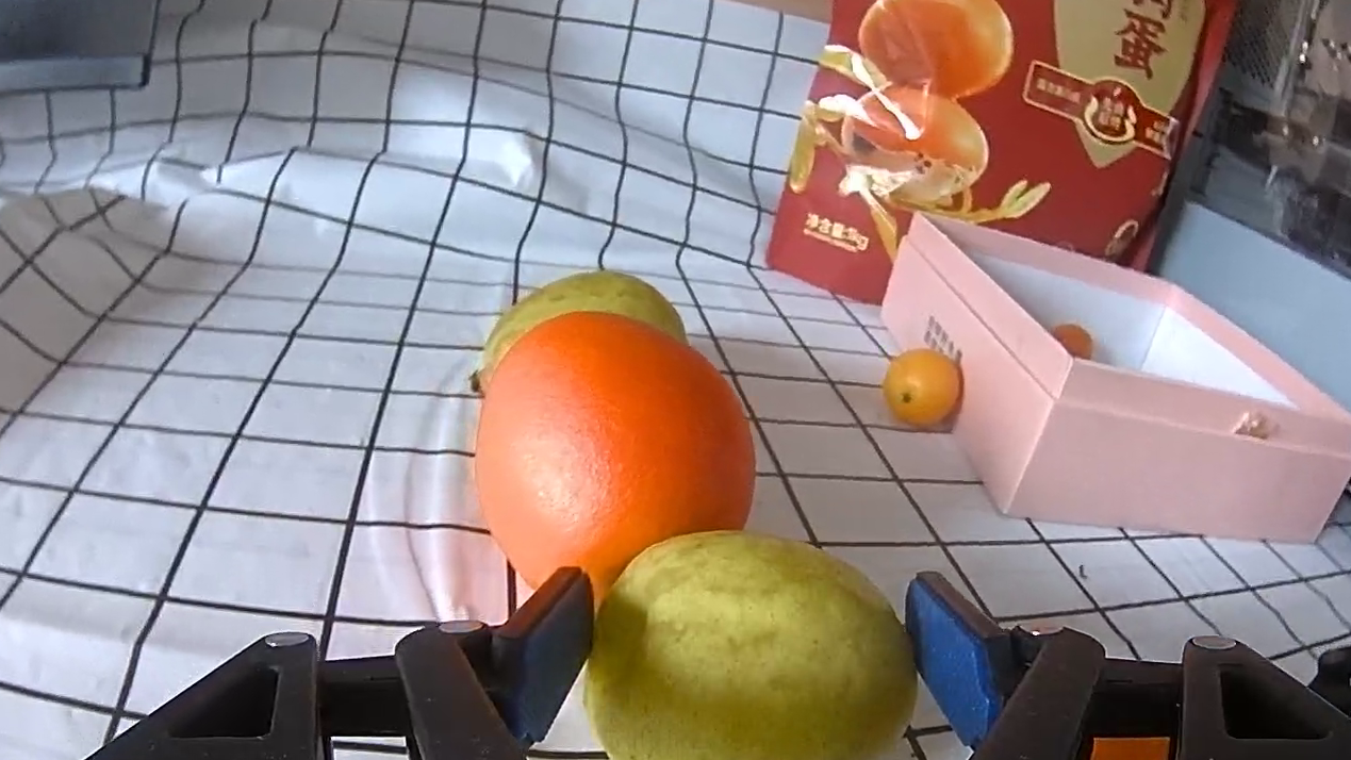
Operator: If the photo were rotated 90 degrees clockwise, would the kumquat appear above or below the large orange seen at x=615, y=444?
a) below
b) above
Robot: a
Operator: Which side of the photo, top or bottom, should a crop start from so that the kumquat disappears before the yellow-green fruit seen at x=743, y=678?
a) bottom
b) top
Robot: b
Operator: Would the kumquat be on the right or left hand side of a person looking over the camera's shoulder?
a) right
b) left
Robot: a
Operator: Suppose the picture is shown in a mirror. Does the pink box seen at x=1169, y=465 then appear on the left?
a) no
b) yes
Robot: b
Operator: With x increasing rightward, is the step dx from the checked cloth seen at x=211, y=359 to the image centre positive?
a) no
b) yes
Robot: b
